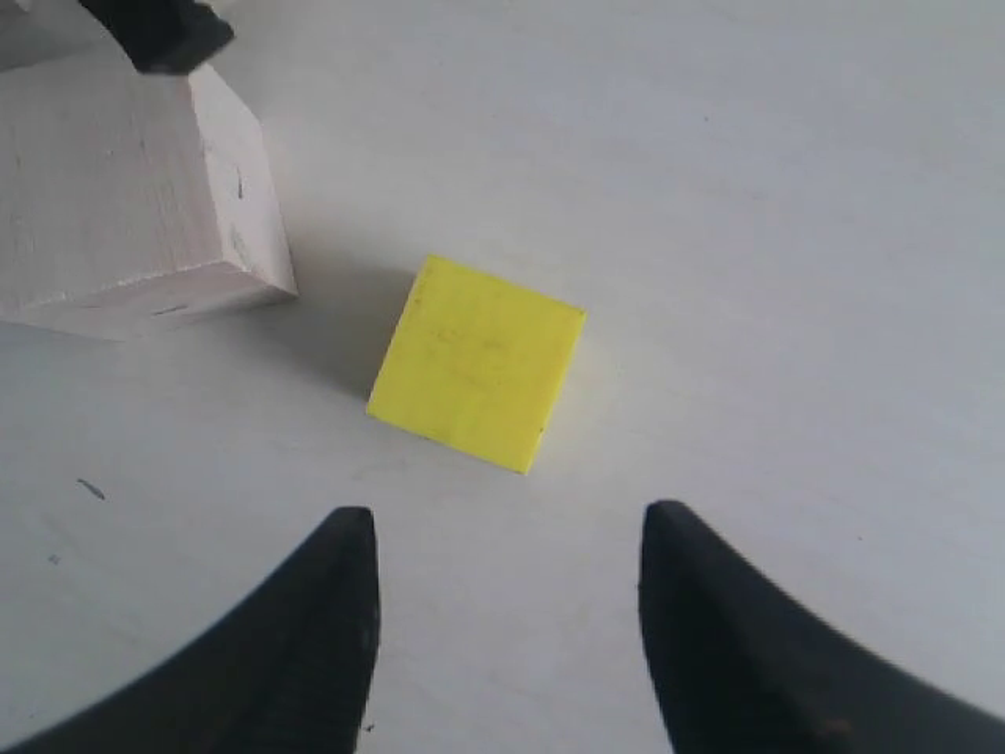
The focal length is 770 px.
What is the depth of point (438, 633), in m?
0.32
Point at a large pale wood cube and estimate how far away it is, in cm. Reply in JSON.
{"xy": [142, 223], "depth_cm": 25.1}
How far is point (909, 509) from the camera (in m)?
0.31
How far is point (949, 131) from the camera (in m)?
0.32
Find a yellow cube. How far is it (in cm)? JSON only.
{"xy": [479, 354], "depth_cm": 26.3}
